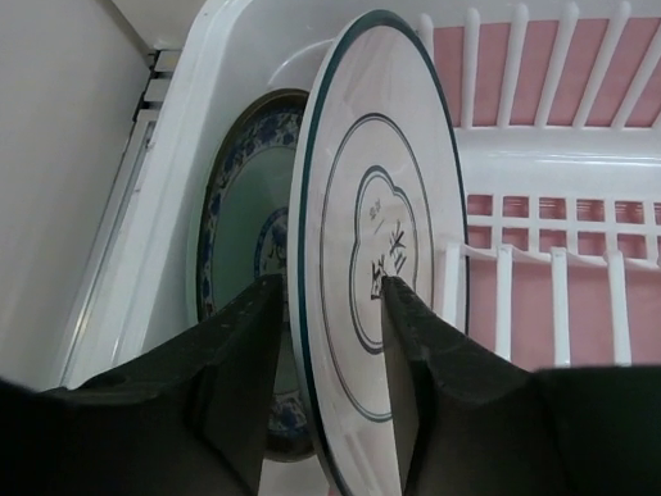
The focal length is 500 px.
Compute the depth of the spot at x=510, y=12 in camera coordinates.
20.4 cm
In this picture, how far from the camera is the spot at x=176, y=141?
17.6 cm
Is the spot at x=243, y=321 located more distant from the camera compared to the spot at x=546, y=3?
no
